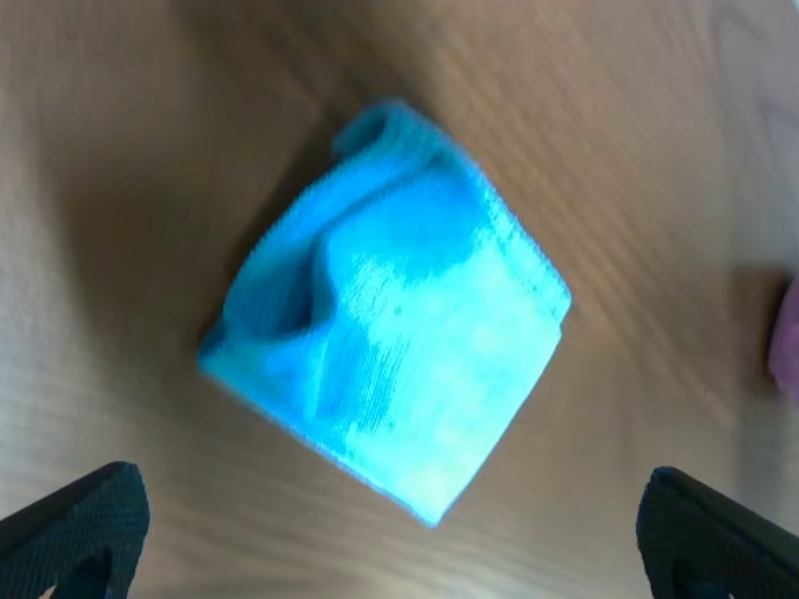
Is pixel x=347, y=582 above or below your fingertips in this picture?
below
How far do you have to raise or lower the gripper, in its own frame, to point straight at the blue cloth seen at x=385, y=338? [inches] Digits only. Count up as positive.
-1.5
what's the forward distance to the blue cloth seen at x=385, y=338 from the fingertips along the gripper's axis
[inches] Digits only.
4.7
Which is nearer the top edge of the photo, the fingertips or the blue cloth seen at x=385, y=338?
the blue cloth seen at x=385, y=338
